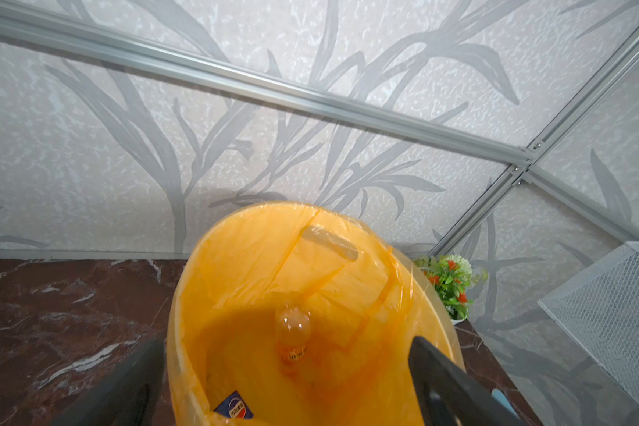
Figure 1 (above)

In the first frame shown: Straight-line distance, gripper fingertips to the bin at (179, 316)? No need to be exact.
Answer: 5 in
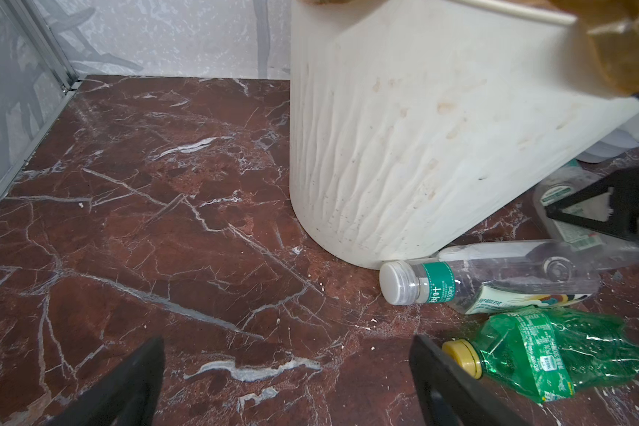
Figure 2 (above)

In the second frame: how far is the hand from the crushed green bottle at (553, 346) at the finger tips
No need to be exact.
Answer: 11 in
